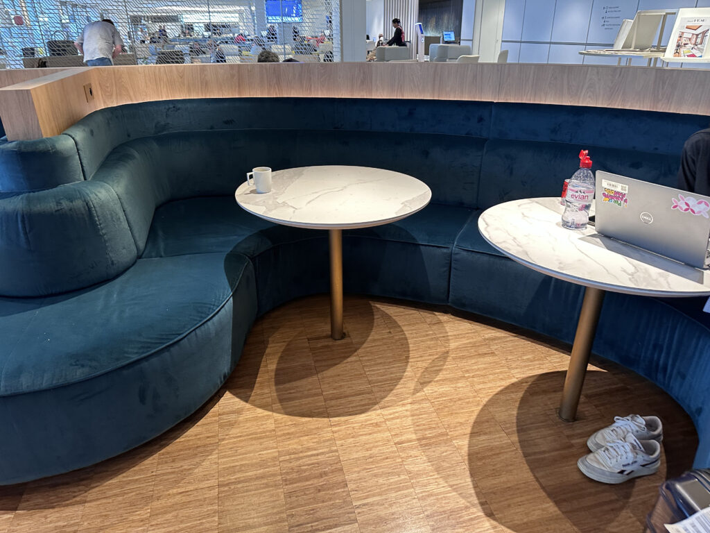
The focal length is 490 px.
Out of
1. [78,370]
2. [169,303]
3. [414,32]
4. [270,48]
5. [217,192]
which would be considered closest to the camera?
[78,370]

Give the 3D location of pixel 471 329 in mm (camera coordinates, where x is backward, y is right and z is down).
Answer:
(-2422, 577, 312)

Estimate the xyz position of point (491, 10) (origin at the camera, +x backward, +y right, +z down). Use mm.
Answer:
(-8539, 2388, -4478)

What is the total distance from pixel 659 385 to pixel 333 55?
4302mm

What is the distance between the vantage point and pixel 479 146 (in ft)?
8.64

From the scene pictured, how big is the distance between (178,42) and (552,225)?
13.9ft

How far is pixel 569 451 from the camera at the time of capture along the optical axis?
1.71 m

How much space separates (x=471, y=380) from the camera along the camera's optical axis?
2.06 m

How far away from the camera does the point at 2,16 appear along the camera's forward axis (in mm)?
3992

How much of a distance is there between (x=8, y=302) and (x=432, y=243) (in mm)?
1769

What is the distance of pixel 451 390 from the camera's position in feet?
6.57

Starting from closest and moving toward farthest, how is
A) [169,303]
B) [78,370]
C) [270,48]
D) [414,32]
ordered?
[78,370], [169,303], [270,48], [414,32]

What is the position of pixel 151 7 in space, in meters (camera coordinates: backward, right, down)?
(-4.54, -1.89, -2.41)

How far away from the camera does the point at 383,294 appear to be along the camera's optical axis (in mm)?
2652

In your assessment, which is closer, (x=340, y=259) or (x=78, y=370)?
(x=78, y=370)

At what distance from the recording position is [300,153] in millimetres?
2850

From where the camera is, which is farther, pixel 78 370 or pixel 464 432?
pixel 464 432

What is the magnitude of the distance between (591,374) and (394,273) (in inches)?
40.6

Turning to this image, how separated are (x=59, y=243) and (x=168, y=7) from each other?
3579 millimetres

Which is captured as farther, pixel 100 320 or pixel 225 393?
pixel 225 393

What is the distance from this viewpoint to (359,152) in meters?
2.82

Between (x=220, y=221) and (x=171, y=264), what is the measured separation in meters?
0.52

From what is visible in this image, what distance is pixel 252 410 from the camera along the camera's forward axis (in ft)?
6.24
